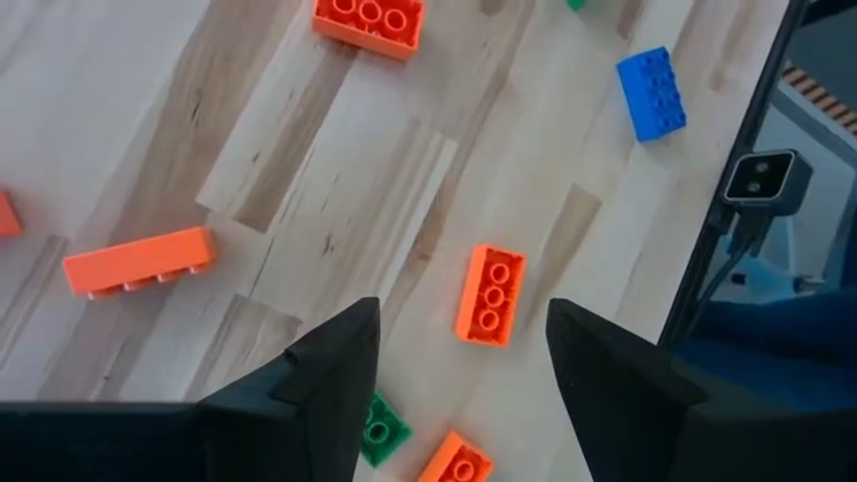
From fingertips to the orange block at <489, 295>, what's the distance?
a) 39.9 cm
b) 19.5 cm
b
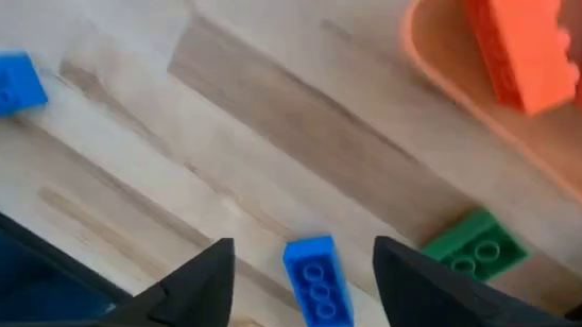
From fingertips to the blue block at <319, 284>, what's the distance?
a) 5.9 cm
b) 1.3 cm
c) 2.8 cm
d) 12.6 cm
d
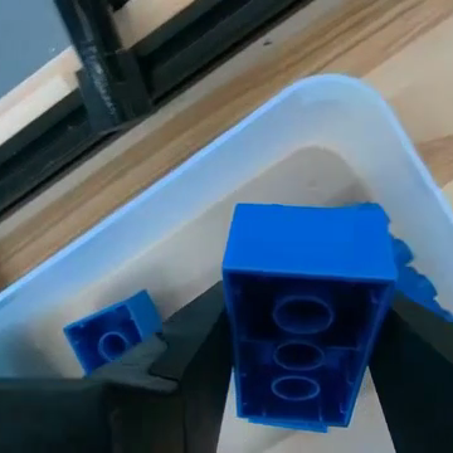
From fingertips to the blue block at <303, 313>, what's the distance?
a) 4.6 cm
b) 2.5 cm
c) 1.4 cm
b
